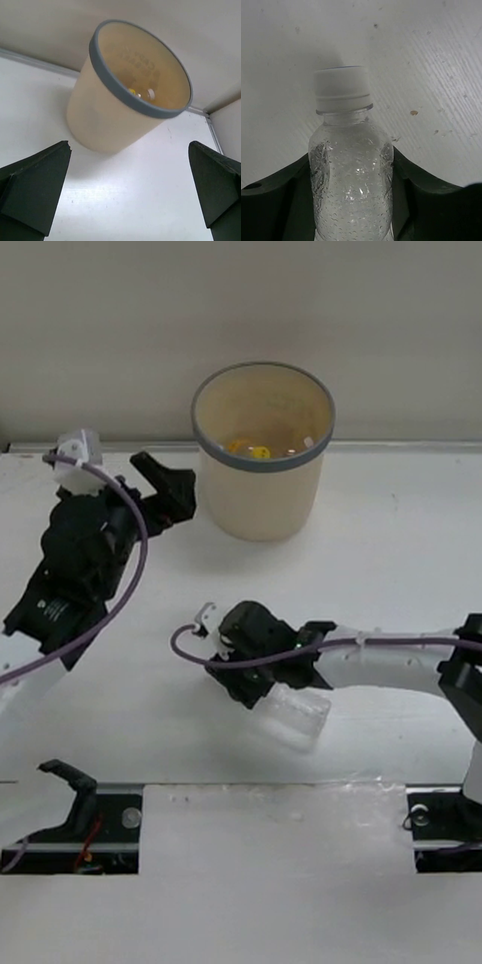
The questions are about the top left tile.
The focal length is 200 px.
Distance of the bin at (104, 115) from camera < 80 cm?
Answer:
Yes
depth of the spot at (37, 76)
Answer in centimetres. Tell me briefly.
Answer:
Close to 55.2 cm.
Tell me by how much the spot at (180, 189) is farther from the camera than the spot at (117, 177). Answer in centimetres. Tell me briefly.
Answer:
Approximately 8.2 cm.
